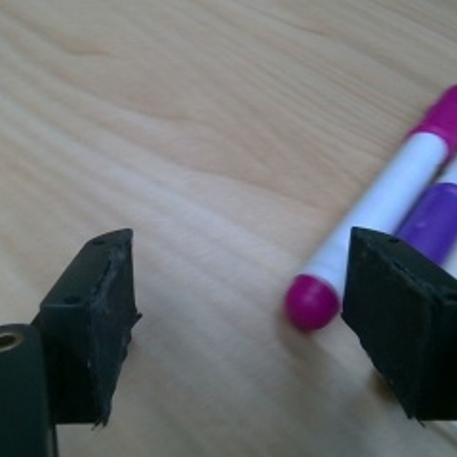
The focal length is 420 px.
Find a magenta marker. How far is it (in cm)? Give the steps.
Position in the image: (377, 214)
Endpoints: (366, 192), (401, 219)
Size in the image = √((401 - 366)² + (219 - 192)²) = 44 px
True size ≈ 1.4 cm
Distance = focal length × true size / size in the image = 420 × 1.4 / 44 = 13.4 cm
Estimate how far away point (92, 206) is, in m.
0.131
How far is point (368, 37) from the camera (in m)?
0.211
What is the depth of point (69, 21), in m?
0.186
